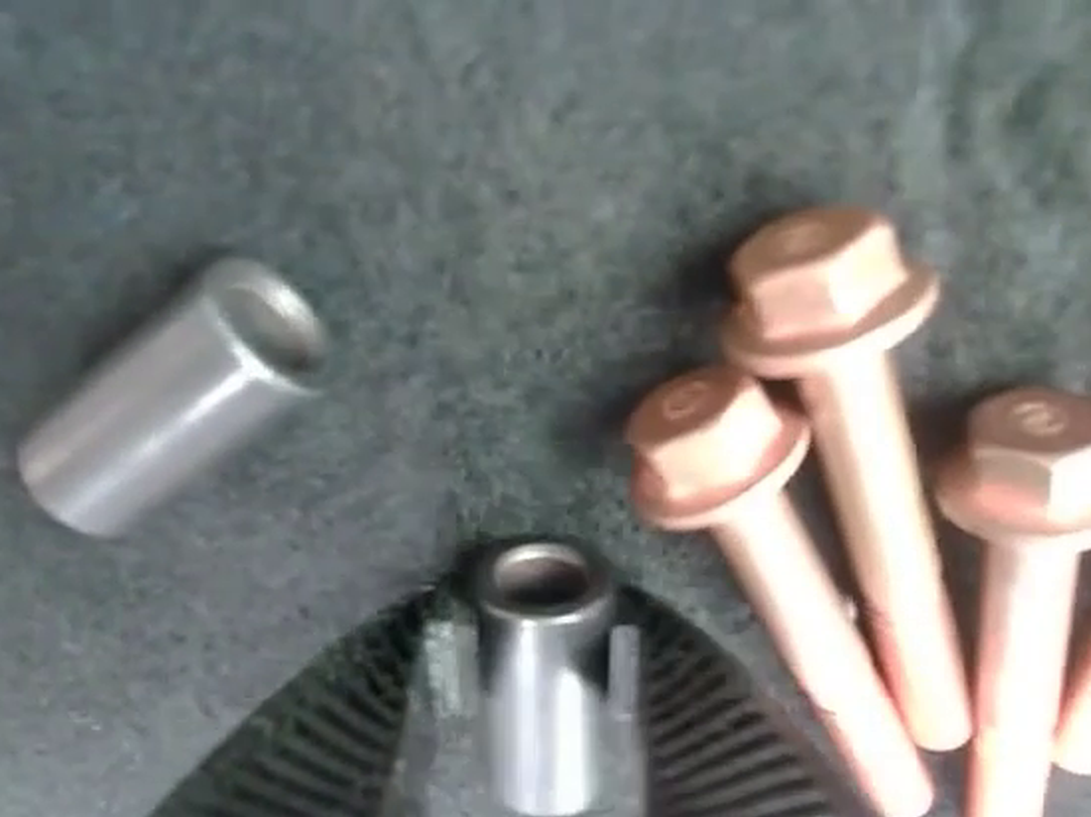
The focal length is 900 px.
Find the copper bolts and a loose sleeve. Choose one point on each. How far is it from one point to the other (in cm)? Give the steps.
Copper bolts: at (832, 288), depth ≈ 10.6 cm
Loose sleeve: at (169, 397), depth ≈ 11.9 cm
Difference across the image ≈ 8.4 cm
Depth difference = 11.9 - 10.6 = 1.3 cm
Distance = √(difference across the image² + depth difference²) = √(8.4² + 1.3²) = 8.5 cm
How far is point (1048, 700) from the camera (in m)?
0.142
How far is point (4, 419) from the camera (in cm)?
13.0
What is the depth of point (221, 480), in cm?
13.5
